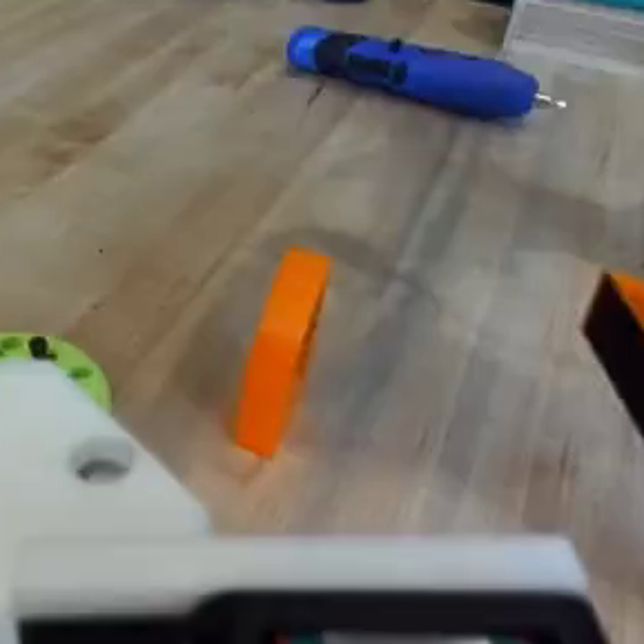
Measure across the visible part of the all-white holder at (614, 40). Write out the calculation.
True span: about 5.6 cm
Edges: (609, 70), (620, 9)
Apparent span = sqrt((620 - 609)^2 + (70 - 9)^2) = 62 px
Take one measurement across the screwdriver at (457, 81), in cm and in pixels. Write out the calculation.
True span: about 24.0 cm
Edges: (291, 40), (561, 108)
Apparent span = sqrt((561 - 291)^2 + (108 - 40)^2) = 278 px
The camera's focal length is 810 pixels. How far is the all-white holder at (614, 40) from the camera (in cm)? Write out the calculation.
Depth = focal length * true span / apparent span = 810 * 5.6 / 62 = 73.2 cm
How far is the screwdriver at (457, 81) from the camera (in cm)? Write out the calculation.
Depth = focal length * true span / apparent span = 810 * 24.0 / 278 = 69.9 cm
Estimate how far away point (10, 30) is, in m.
0.727
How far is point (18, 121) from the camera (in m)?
0.595
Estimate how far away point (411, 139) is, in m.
0.626
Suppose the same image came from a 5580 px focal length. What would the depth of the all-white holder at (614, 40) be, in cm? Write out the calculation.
Depth = focal length * true span / apparent span = 5580 * 5.6 / 62 = 504.0 cm
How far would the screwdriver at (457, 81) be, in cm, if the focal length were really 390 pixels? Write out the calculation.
Depth = focal length * true span / apparent span = 390 * 24.0 / 278 = 33.7 cm
